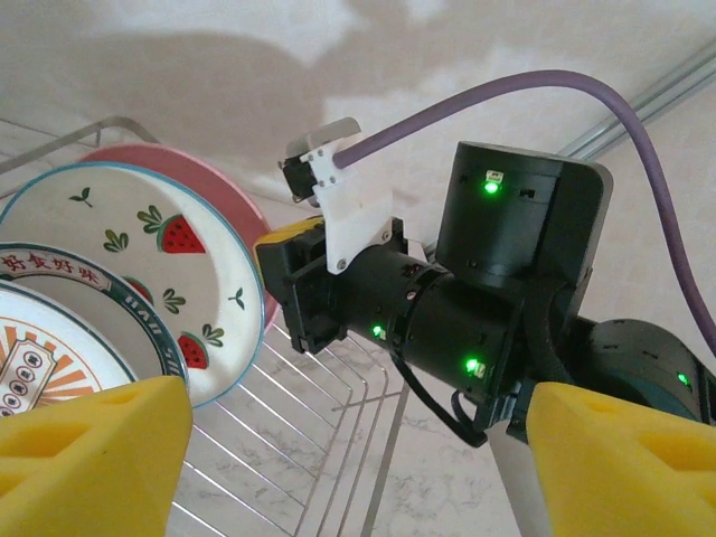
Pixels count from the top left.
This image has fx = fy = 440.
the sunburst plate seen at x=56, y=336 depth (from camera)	24.2 centimeters.
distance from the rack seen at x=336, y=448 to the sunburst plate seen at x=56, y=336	34.8 centimeters.
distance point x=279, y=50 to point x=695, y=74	56.5 centimeters.
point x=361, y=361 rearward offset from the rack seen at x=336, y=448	9.9 centimeters.
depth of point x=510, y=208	18.8 centimeters.
